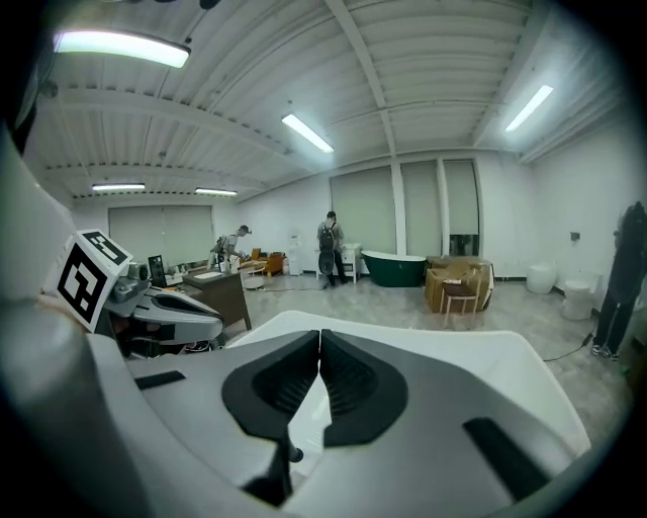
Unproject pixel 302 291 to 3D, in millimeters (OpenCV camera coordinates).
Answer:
(-421, 707, 2971)

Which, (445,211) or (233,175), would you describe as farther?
(233,175)

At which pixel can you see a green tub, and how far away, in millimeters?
(395,266), 2601 millimeters

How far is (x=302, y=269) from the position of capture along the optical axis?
4.40 metres

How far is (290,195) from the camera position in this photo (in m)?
4.18

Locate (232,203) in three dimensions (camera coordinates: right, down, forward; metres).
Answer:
(-3.493, -1.994, 5.131)

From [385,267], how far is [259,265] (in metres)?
2.89

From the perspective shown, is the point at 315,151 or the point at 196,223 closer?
the point at 315,151

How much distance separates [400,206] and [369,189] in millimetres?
825

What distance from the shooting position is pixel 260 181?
13.687 feet

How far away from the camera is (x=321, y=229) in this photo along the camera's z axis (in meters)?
3.06

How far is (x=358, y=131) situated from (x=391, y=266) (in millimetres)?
2473

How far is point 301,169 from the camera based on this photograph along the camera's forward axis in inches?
144.50

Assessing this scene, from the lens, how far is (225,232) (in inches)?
197.96

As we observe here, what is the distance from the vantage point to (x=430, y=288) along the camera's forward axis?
1897mm

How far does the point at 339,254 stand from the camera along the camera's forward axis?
125.25 inches

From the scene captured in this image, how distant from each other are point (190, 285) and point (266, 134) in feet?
8.27

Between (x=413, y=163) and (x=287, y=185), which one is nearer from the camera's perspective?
(x=413, y=163)
